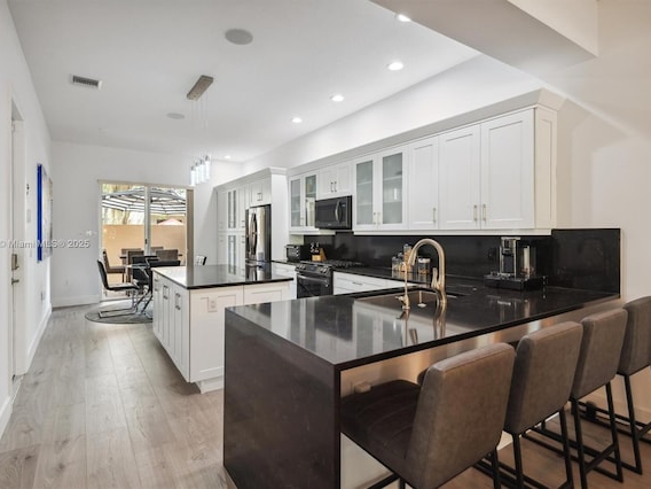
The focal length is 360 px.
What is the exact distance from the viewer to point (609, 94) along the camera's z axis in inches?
101

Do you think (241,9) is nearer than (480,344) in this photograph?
No

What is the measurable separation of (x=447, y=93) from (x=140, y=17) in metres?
2.72

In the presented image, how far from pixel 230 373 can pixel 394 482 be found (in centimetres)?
91

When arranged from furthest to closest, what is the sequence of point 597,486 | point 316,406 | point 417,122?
point 417,122, point 597,486, point 316,406

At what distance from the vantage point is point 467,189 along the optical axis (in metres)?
3.15

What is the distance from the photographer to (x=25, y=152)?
3.34m

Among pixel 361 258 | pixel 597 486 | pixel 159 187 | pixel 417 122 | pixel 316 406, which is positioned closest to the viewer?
pixel 316 406

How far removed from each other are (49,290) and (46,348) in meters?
2.41

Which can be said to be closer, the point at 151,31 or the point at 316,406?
the point at 316,406

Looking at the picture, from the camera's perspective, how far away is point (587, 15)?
253 centimetres

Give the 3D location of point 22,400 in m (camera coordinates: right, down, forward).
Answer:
(-2.33, 1.19, 2.69)

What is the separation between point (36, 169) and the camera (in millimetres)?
4047

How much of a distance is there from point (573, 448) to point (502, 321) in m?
1.22

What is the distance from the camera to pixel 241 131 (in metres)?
5.57

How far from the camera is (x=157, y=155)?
706 centimetres

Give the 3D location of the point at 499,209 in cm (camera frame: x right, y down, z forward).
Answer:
(135, -27, 292)

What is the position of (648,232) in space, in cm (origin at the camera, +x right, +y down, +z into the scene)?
(206, -8, 243)

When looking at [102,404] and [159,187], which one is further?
[159,187]

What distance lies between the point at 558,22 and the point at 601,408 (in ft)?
8.60

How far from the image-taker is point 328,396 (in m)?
1.14

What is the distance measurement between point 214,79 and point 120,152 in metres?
4.05

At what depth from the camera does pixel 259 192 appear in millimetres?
5871
